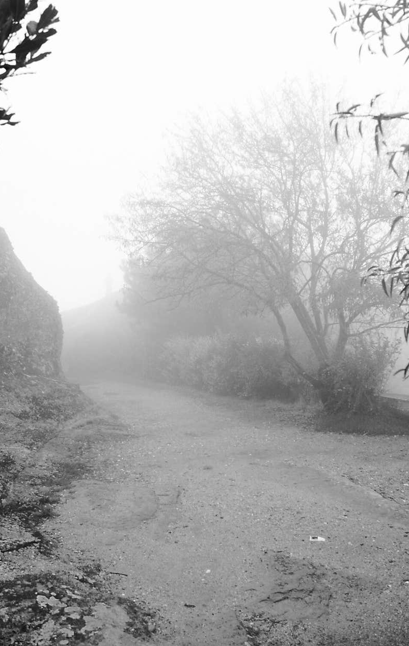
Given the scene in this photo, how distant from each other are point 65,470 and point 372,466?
7.64 meters

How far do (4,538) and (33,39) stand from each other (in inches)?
266

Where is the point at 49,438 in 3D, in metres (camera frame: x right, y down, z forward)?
(-4.69, 3.48, 13.35)

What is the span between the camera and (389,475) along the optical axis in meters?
10.4

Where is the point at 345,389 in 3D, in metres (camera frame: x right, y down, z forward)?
(4.94, 2.34, 15.64)

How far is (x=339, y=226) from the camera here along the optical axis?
17.8 metres

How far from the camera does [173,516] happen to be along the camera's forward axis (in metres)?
8.49

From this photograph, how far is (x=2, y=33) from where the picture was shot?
3235 millimetres

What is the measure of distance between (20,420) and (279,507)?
348 inches

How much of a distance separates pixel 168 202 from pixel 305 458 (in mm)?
11505

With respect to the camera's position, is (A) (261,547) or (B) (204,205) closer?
(A) (261,547)

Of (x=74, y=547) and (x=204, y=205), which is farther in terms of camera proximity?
(x=204, y=205)

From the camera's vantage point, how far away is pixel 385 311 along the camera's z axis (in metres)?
18.1

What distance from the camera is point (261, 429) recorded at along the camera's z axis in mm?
15442

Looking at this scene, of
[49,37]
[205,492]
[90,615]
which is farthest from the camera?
[205,492]

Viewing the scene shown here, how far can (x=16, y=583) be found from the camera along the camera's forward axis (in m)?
5.54

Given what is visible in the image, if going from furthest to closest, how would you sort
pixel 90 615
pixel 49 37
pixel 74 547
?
pixel 74 547
pixel 90 615
pixel 49 37

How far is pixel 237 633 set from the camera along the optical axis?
16.8 ft

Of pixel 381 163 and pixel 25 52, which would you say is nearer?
pixel 25 52

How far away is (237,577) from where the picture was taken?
21.0 feet

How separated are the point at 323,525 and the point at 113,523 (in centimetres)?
381

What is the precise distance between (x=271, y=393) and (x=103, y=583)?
47.8 ft

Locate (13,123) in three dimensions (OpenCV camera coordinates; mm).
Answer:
(-1499, -1564, 3502)
